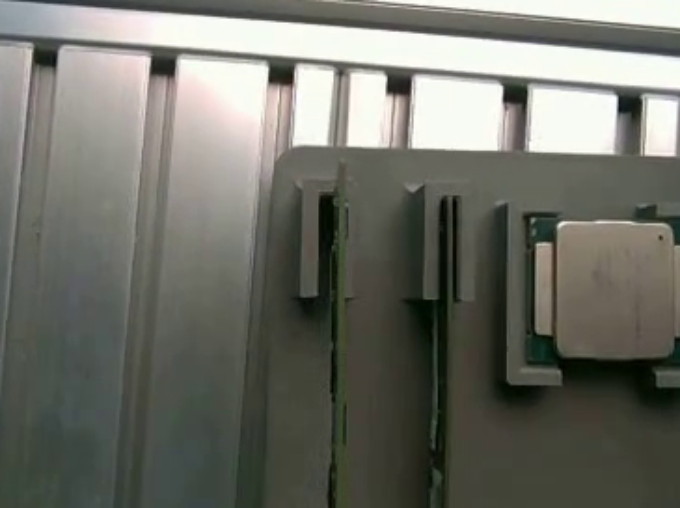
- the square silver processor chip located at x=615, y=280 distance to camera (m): 0.224
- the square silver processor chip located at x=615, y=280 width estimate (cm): 3.7
